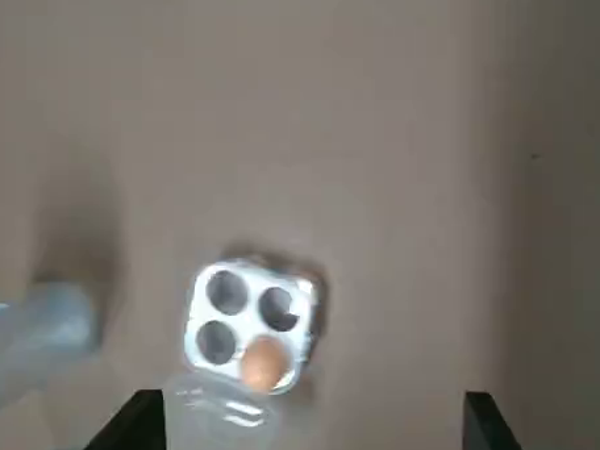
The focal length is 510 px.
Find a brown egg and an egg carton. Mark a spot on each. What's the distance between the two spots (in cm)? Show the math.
Brown egg: pixel (265, 363), depth ≈ 41.7 cm
Egg carton: pixel (244, 299), depth ≈ 44.5 cm
Gap in the image plane ≈ 5.4 cm
Depth gap = 44.5 - 41.7 = 2.8 cm
Total distance = √(gap in the image plane² + depth gap²) = √(5.4² + 2.8²) = 6.1 cm
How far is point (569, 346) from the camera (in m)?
0.420
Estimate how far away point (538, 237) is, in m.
0.413
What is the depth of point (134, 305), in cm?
48.8
